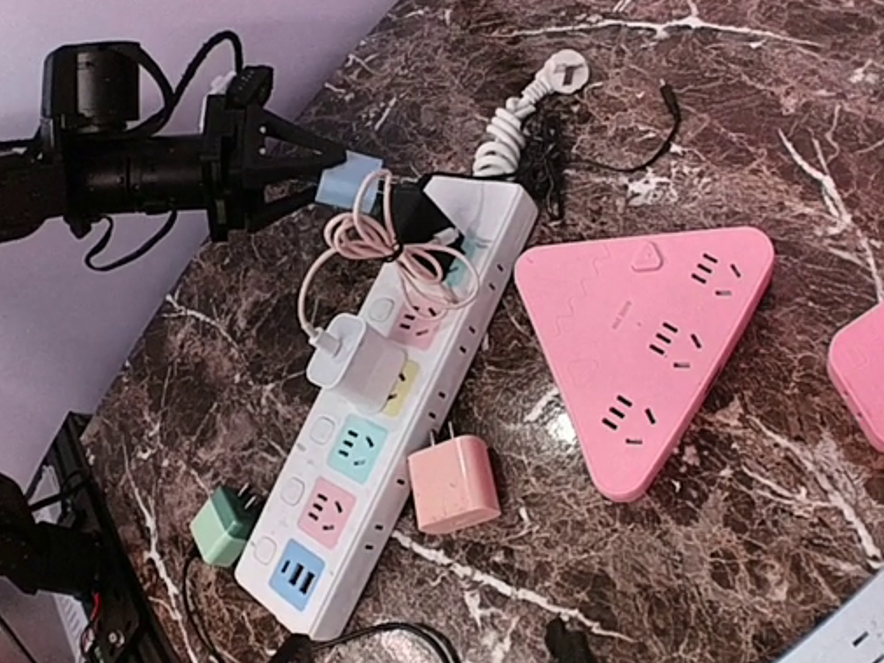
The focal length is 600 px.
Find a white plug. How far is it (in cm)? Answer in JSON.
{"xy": [357, 362], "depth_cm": 31.7}
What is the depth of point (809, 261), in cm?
27.2
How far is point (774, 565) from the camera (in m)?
0.231
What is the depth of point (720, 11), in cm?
36.2
